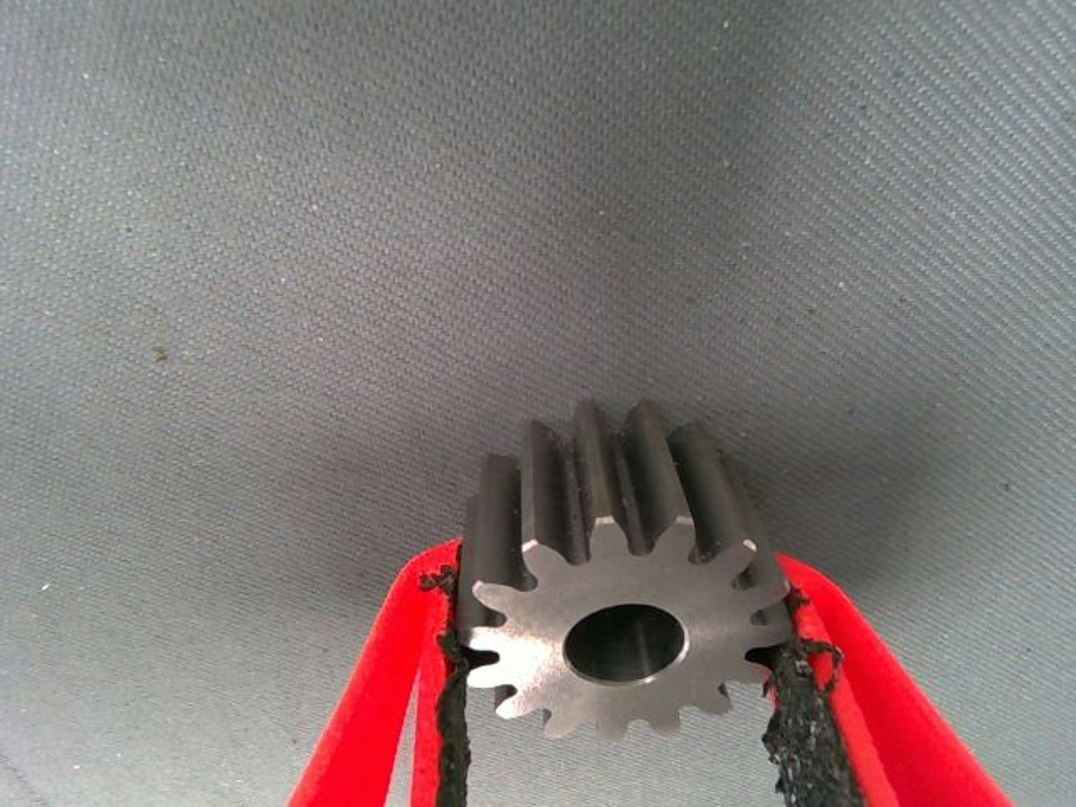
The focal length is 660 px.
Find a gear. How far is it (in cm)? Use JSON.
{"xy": [622, 580], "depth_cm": 7.4}
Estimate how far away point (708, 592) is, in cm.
7.5
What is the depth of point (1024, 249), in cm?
8.5
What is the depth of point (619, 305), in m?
0.09
